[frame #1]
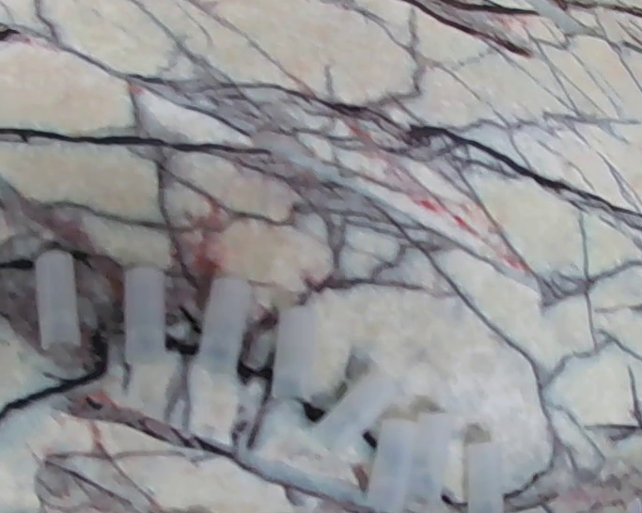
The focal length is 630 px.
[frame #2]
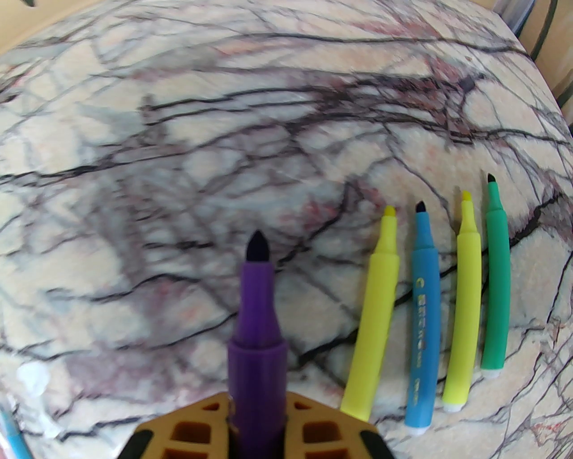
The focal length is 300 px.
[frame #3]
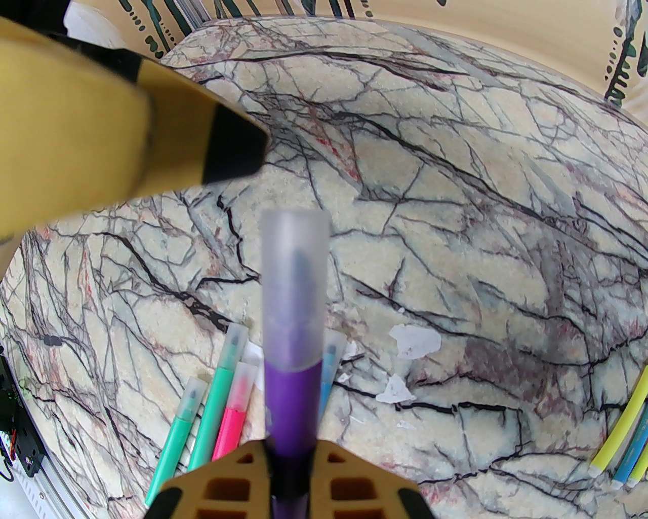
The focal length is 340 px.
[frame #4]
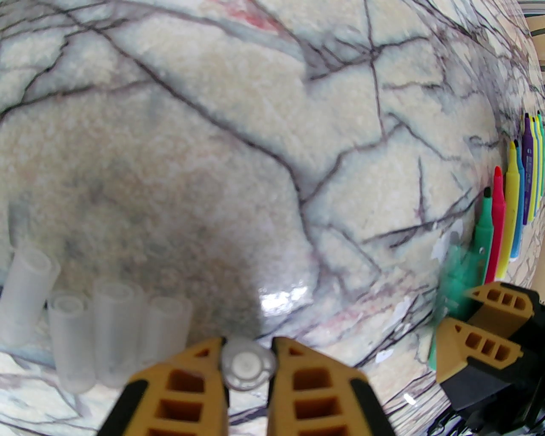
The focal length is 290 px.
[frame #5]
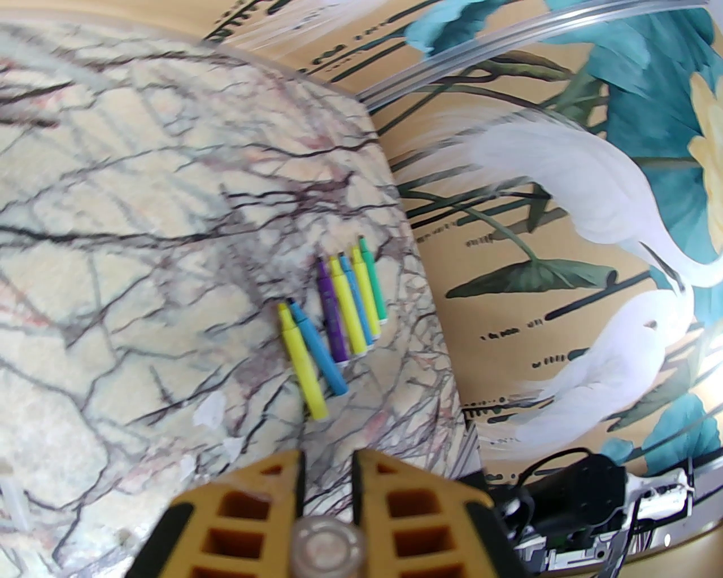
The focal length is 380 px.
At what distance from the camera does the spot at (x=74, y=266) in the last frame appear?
The range from the camera to the spot at (x=74, y=266) in the last frame is 8.2 in.

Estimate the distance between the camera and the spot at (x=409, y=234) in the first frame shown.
From the look of it, the spot at (x=409, y=234) in the first frame shown is 11.3 in from the camera.

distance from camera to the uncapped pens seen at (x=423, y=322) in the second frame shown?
From where the picture was taken, the uncapped pens seen at (x=423, y=322) in the second frame shown is about 4.8 in away.

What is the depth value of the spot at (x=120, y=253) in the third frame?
The estimated depth of the spot at (x=120, y=253) in the third frame from the camera is 13.3 in.

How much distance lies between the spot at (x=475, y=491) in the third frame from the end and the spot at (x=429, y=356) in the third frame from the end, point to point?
The straight-line distance between the spot at (x=475, y=491) in the third frame from the end and the spot at (x=429, y=356) in the third frame from the end is 4.2 in.

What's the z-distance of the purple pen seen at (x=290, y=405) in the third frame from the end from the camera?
The purple pen seen at (x=290, y=405) in the third frame from the end appears at a camera distance of 2.9 in.

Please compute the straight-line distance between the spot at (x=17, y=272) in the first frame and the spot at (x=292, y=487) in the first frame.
The spot at (x=17, y=272) in the first frame and the spot at (x=292, y=487) in the first frame sit about 5.4 in from each other.

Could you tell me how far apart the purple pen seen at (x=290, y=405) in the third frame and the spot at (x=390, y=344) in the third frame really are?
Measured point to point, the purple pen seen at (x=290, y=405) in the third frame and the spot at (x=390, y=344) in the third frame are 6.4 in apart.

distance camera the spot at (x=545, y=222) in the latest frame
The spot at (x=545, y=222) in the latest frame sits 23.9 in from the camera.

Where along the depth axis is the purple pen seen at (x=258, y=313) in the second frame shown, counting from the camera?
The camera sees the purple pen seen at (x=258, y=313) in the second frame shown at a depth of 2.3 in.

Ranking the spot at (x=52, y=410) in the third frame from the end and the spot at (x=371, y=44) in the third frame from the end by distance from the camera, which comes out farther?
Between the spot at (x=52, y=410) in the third frame from the end and the spot at (x=371, y=44) in the third frame from the end, the more distant from the lens is the spot at (x=371, y=44) in the third frame from the end.

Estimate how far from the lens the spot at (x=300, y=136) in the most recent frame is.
The distance between the lens and the spot at (x=300, y=136) in the most recent frame is 18.5 in.

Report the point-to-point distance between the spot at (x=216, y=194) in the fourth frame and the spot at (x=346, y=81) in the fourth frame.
In the real scene, the spot at (x=216, y=194) in the fourth frame and the spot at (x=346, y=81) in the fourth frame are separated by 2.4 in, point to point.

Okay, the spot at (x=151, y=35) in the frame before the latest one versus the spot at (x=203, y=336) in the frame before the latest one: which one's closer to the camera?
Of the spot at (x=151, y=35) in the frame before the latest one and the spot at (x=203, y=336) in the frame before the latest one, nearest the camera position is the spot at (x=151, y=35) in the frame before the latest one.

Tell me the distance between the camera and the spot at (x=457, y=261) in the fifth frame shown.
The depth of the spot at (x=457, y=261) in the fifth frame shown is 28.0 in.

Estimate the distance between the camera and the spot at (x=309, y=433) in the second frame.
Along the camera's viewing axis, the spot at (x=309, y=433) in the second frame is 2.5 in out.

